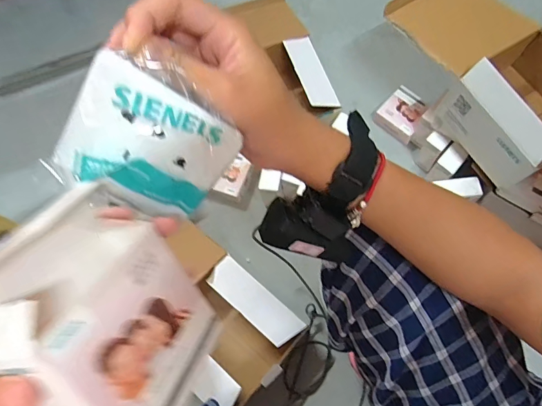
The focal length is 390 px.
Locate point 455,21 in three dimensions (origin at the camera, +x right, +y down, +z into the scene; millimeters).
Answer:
(364, -355, 776)

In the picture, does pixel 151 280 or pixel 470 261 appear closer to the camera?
pixel 151 280

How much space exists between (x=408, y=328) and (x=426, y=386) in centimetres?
6.7

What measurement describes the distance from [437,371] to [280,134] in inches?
10.43

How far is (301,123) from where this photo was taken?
0.257 metres

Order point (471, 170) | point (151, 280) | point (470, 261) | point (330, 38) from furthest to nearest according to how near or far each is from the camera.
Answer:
point (330, 38) → point (471, 170) → point (470, 261) → point (151, 280)

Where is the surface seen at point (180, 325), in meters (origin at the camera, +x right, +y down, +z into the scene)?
(-0.054, 0.076, 0.241)

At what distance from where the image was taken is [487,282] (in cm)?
28.9

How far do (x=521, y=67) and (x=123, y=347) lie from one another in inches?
33.52

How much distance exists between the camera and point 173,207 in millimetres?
272

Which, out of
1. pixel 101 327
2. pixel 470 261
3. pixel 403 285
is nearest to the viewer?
pixel 101 327

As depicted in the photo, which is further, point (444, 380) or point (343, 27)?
point (343, 27)

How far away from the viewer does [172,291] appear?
0.242 meters

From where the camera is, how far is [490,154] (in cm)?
67.0

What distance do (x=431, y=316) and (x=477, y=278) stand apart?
63 millimetres

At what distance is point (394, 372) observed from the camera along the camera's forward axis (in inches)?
14.21

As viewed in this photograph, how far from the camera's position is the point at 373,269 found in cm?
34.2

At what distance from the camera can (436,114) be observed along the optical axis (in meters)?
0.756

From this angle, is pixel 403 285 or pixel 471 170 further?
pixel 471 170

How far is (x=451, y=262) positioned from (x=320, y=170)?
129mm

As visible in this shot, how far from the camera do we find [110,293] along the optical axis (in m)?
0.206

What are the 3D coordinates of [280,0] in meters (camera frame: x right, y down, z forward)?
(0.028, -0.484, 0.992)

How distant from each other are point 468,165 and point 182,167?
647mm
